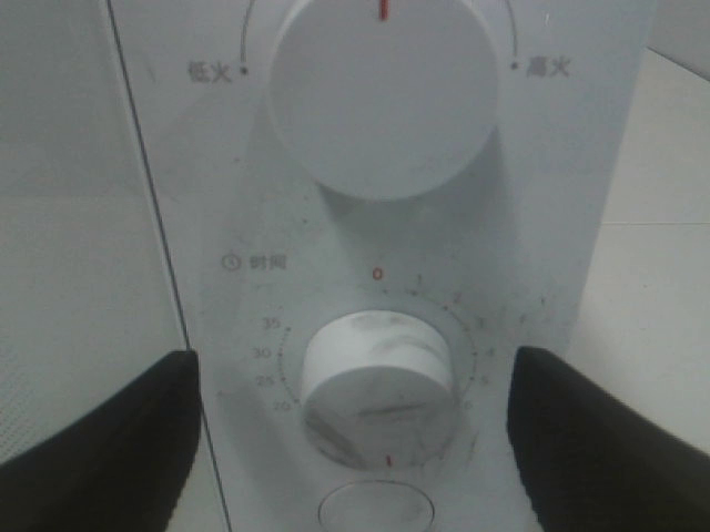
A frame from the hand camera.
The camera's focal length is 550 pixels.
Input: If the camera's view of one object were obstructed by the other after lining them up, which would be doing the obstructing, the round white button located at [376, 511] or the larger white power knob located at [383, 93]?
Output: The larger white power knob
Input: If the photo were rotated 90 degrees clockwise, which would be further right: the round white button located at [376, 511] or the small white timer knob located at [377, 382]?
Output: The small white timer knob
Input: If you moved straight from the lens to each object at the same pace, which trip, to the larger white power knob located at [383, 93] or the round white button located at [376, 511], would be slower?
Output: The round white button
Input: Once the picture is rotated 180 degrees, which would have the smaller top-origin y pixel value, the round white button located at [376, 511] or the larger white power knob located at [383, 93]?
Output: The round white button
